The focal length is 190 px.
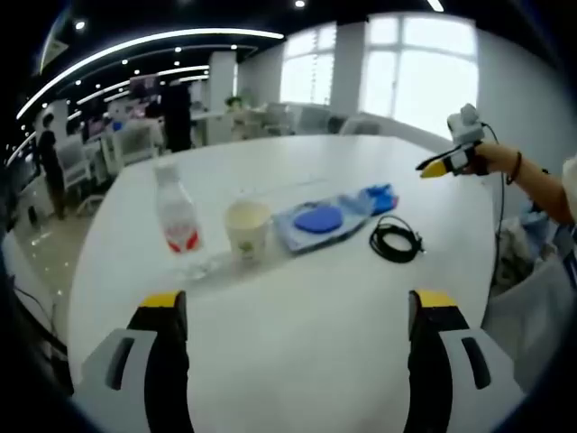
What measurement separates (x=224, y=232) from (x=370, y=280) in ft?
0.902

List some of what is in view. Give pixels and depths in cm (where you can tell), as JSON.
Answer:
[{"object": "paper cup", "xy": [246, 228], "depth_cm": 24.6}, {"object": "clear plastic bottle", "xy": [176, 216]}, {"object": "blue packet", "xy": [377, 197], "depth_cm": 46.3}, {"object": "coiled black cable", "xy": [395, 240]}, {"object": "white table", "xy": [297, 361], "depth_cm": 16.9}]

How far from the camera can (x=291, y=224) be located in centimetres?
37.3

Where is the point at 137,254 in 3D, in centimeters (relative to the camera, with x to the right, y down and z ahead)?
(-29.9, 8.2, 26.3)

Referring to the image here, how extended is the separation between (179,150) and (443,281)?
2759 mm

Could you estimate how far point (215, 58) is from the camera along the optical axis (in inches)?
144.87

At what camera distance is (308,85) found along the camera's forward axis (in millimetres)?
3190

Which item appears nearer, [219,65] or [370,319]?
[370,319]

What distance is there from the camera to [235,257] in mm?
298

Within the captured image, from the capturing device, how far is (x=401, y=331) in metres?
0.195

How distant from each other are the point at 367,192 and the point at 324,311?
0.333 metres

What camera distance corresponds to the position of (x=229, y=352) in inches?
6.62

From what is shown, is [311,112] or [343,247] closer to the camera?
[343,247]

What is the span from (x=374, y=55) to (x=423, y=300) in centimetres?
312.5

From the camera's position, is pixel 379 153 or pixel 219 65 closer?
pixel 379 153

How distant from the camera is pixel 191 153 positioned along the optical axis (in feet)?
2.525

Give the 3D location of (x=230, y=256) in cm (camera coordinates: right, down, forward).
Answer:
(-10.9, 7.5, 29.9)

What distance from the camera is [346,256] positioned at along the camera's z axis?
31.9 cm
